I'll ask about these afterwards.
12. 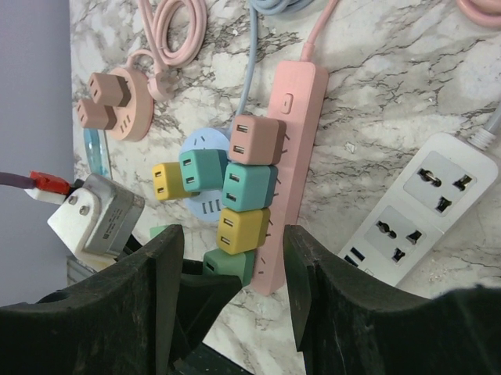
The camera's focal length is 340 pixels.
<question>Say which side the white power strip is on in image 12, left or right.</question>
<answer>right</answer>
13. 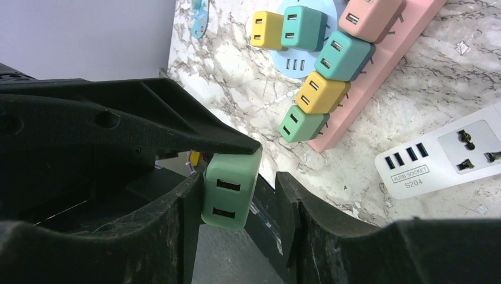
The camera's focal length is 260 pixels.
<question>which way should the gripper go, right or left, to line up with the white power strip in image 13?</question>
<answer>right</answer>
